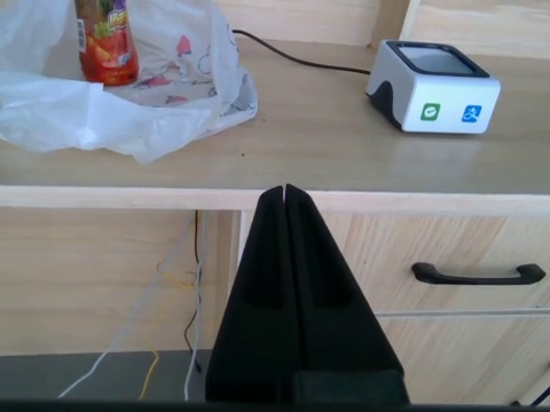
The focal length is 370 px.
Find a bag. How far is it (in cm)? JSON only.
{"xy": [65, 120], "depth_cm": 22.9}
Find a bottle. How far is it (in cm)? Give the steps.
Location: (109, 57)
Endpoints: (78, 44), (132, 40)
Apparent size = √((132 - 78)² + (44 - 40)²) = 54 px
Actual size ≈ 5.7 cm
Depth = focal length × actual size / apparent size = 370 × 5.7 / 54 = 39.1 cm
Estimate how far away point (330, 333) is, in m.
0.070
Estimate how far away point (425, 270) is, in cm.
32.2
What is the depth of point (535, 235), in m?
0.319
